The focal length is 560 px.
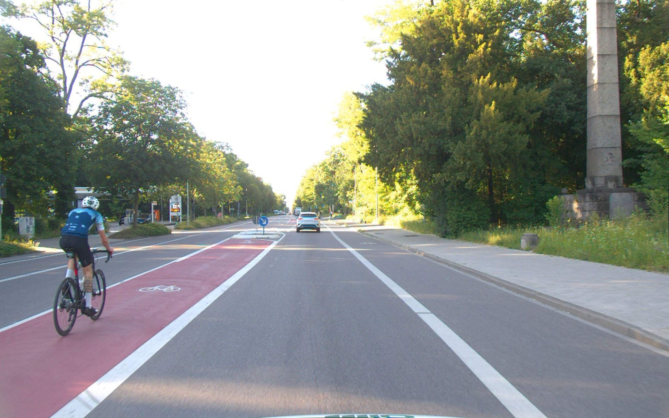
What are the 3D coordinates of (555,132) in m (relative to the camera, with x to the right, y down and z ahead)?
(11.06, -3.56, 28.87)

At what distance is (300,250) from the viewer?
73.4ft

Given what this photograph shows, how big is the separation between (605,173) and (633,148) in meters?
3.65

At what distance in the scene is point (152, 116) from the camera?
39075 mm

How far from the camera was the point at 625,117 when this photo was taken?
86.7ft

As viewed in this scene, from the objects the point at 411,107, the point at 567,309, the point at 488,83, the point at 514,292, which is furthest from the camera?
the point at 411,107

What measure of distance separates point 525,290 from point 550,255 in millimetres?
6799

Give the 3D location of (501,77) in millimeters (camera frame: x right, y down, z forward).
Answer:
(7861, -5971, 27452)

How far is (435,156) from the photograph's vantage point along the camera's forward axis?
2810 cm

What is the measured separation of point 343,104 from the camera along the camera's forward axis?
7851 cm

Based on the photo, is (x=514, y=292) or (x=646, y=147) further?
(x=646, y=147)

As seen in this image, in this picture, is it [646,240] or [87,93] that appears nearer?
[646,240]

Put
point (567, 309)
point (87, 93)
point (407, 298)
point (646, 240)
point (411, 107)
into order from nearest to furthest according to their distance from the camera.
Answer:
1. point (567, 309)
2. point (407, 298)
3. point (646, 240)
4. point (411, 107)
5. point (87, 93)

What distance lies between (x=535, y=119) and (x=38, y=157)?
30300 millimetres

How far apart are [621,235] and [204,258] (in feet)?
41.7

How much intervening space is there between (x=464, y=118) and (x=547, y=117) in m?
5.71

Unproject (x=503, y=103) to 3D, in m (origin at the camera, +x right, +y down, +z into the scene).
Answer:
(7.29, -4.35, 25.14)

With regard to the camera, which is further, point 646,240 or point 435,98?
point 435,98

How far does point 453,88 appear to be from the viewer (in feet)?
80.3

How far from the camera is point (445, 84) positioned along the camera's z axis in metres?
25.7

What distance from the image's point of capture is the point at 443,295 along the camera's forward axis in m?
10.3

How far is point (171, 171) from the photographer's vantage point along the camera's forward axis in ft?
135

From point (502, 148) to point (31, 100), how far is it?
30.1 meters
